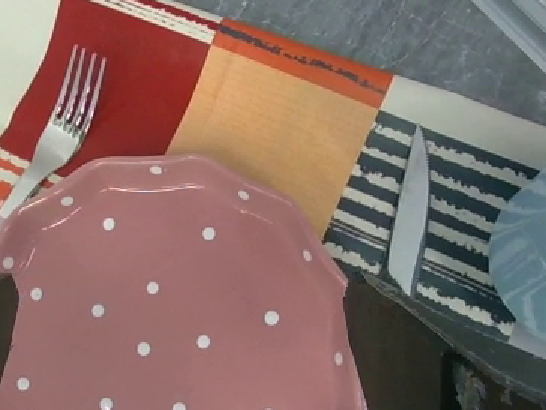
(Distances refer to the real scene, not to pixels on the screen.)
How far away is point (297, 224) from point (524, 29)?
0.510 ft

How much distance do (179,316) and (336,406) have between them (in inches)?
3.20

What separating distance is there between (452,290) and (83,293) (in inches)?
6.87

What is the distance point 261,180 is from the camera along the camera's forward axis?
0.30 m

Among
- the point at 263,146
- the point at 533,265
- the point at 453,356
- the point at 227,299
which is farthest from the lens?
the point at 263,146

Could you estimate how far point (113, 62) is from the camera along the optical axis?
1.017ft

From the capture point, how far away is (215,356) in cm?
27.1

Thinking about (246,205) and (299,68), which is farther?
(299,68)

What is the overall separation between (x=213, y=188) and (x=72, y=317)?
3.72 inches

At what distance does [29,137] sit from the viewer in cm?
30.9

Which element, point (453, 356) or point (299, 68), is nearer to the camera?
point (453, 356)

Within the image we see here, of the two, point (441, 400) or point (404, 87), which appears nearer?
point (441, 400)

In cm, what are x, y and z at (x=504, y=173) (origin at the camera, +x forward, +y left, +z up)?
(29.0, -10.6, 1.5)

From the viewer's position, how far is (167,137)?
0.30 m

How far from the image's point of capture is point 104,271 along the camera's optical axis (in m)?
0.28

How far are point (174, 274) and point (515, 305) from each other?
0.482ft

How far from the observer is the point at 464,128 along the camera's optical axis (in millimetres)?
295

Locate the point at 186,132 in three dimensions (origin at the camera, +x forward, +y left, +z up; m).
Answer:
(0.304, 0.045, 0.038)

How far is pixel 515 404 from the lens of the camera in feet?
0.26

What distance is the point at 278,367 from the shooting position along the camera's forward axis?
0.27 metres

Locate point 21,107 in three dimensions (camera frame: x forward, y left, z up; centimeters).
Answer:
(31.3, 14.1, 5.5)

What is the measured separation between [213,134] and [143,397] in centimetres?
13.4

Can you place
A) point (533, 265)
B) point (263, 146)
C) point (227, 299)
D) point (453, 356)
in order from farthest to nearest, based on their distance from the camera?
point (263, 146), point (227, 299), point (533, 265), point (453, 356)
